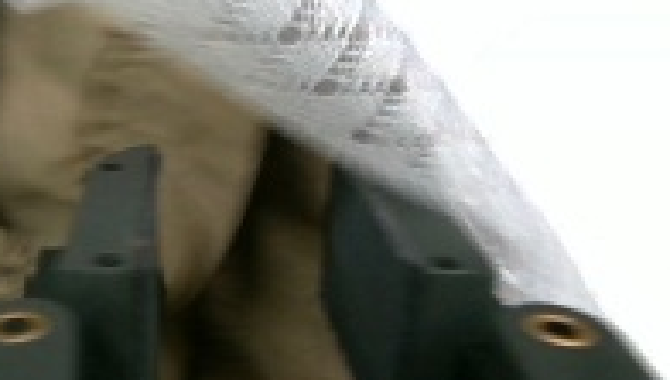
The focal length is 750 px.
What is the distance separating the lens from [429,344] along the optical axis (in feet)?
0.26

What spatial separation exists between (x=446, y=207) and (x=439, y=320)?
1.7 centimetres

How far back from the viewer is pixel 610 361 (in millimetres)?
71

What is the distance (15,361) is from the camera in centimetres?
6.1

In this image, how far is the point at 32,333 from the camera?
0.07m

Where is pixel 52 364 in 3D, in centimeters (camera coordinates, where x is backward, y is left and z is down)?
(-6.1, 2.4, 1.5)

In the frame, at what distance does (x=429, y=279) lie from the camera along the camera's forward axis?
77 mm

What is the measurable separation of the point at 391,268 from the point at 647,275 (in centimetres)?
17.3

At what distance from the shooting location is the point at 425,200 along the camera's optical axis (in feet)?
0.30

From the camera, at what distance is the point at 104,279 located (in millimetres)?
74

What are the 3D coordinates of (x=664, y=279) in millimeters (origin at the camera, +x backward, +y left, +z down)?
(-234, -91, 25)

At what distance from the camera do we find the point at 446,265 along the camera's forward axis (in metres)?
0.08

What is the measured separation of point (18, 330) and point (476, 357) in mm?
44

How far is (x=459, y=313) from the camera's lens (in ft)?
0.26

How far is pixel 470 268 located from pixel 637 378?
17mm

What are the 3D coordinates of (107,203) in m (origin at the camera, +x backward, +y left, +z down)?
(-0.089, 0.028, 0.002)
